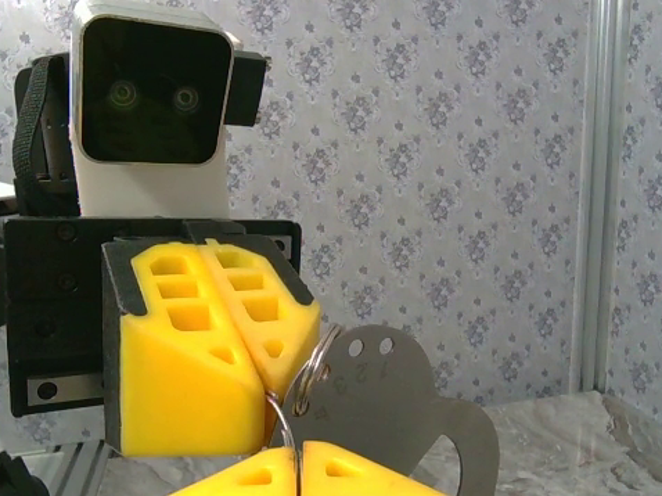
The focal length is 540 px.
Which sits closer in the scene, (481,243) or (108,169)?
(108,169)

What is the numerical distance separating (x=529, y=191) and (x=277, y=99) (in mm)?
391

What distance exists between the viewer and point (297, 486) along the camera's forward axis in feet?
0.245

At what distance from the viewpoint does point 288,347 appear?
0.121 meters

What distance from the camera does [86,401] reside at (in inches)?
6.74

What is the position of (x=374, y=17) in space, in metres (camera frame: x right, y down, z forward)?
(0.056, -0.302, 0.725)

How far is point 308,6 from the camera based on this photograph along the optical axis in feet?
2.306

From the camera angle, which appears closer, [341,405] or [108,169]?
[341,405]

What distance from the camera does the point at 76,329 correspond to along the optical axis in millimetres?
163

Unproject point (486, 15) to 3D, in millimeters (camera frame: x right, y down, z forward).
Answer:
(210, -314, 758)

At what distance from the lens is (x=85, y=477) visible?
63.8 cm

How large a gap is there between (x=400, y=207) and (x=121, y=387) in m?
0.679

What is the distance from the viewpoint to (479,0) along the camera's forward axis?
0.753 m

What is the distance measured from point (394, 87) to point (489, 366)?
44.2 centimetres

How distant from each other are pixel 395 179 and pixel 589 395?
16.90 inches

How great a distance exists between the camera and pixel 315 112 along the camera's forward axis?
0.726 metres

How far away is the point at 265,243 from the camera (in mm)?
168

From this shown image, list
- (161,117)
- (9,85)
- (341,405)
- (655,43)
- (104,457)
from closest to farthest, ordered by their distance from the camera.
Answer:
(341,405), (161,117), (9,85), (104,457), (655,43)

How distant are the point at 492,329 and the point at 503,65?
15.01 inches

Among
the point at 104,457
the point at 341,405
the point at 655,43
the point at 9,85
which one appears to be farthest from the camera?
the point at 655,43

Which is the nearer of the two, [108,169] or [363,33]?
[108,169]

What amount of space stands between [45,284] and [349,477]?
0.389ft

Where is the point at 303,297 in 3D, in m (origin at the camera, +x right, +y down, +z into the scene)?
(-0.007, 0.013, 0.144)
